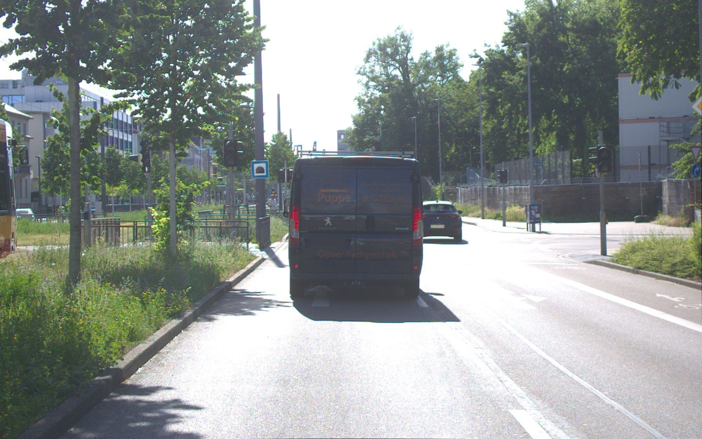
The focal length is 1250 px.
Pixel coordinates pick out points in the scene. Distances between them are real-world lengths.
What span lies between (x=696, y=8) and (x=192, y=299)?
54.5 feet

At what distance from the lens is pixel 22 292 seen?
14.7 meters

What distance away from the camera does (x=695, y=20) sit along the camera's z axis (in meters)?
27.2

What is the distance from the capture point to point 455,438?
8.01 m

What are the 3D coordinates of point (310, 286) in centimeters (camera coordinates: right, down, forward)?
(-58, 106, 1878)

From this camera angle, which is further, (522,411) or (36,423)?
(522,411)

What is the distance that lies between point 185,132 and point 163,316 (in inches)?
489

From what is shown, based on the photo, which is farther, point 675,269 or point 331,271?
point 675,269

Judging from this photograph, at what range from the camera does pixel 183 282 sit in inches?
682

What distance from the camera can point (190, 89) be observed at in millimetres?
24842

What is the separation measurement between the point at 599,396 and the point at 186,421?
3365 millimetres

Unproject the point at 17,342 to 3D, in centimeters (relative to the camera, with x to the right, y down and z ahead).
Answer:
(-276, 105, 1043)

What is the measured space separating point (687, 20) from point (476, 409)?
2015 centimetres

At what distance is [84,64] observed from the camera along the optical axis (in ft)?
49.6

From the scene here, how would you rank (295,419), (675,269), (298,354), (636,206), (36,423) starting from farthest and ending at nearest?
(636,206)
(675,269)
(298,354)
(295,419)
(36,423)

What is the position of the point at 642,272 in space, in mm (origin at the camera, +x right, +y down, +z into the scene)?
(6241, 1214, 26650)

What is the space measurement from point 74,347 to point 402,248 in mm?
8701

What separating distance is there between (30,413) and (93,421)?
0.50m

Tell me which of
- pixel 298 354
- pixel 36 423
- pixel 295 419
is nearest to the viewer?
pixel 36 423

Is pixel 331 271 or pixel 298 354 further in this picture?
pixel 331 271

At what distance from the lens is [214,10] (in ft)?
84.2

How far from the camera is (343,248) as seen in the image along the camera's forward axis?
18220mm

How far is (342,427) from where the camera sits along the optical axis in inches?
330
